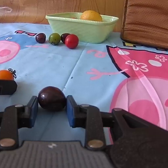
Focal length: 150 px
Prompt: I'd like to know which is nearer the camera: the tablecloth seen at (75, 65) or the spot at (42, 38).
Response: That's the tablecloth seen at (75, 65).

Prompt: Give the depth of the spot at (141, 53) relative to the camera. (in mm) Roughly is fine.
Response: It's roughly 299 mm from the lens.

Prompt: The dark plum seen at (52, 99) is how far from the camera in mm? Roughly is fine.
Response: 131 mm or so.

